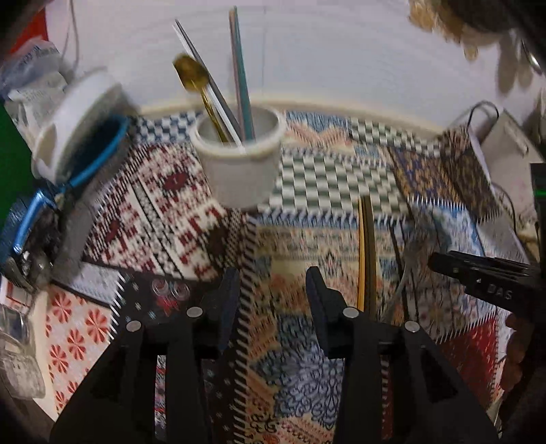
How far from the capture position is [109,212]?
22.7 centimetres

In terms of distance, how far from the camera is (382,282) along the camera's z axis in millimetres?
200

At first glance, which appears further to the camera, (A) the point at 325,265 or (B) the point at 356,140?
(B) the point at 356,140

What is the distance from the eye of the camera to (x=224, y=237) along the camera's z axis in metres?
0.220

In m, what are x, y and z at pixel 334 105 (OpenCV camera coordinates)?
(0.107, -0.200, 0.313)

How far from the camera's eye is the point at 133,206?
0.235 meters

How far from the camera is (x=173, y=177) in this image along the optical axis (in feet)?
0.861

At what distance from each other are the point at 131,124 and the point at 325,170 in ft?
1.140

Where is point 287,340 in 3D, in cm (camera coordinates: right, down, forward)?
(1.3, 10.9, 16.8)

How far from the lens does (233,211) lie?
0.781 ft

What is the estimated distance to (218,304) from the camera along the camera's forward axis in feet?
0.271

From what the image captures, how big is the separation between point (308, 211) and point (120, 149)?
30.6cm

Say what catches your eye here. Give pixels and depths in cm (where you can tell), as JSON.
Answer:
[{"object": "white box", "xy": [505, 143]}, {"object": "white cup", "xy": [239, 161], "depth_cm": 17.0}, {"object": "white round container", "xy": [78, 113]}, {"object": "patterned bag", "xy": [468, 164]}, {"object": "gold spoon", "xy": [191, 73], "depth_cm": 15.8}, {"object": "patchwork cloth", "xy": [307, 239], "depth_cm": 22.4}]

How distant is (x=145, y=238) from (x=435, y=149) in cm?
53.6

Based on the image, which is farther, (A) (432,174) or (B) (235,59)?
(A) (432,174)

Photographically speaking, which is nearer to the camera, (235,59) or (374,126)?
(235,59)

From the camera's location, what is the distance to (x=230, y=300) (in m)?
0.089

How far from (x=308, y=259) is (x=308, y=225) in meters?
0.040
